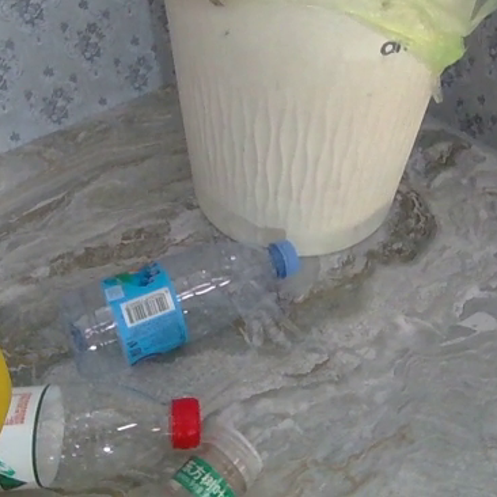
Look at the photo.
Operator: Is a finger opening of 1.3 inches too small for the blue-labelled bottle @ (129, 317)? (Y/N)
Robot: Y.
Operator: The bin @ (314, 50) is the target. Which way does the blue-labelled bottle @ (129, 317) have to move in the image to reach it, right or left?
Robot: Right.
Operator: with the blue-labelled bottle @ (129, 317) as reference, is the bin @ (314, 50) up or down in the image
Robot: Up.
